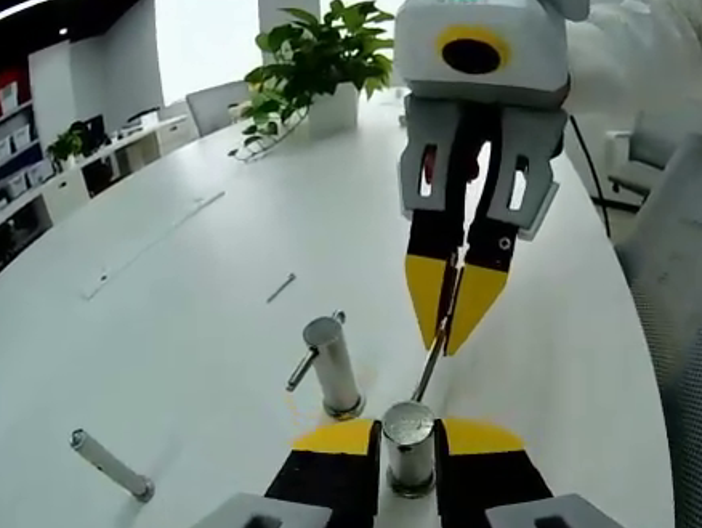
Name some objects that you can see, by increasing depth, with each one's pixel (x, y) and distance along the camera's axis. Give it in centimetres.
- silver cylinder with handle: [324, 337], 15.3 cm
- green potted plant: [316, 68], 67.5 cm
- gray mesh chair: [209, 108], 130.7 cm
- gray mesh chair: [653, 148], 148.5 cm

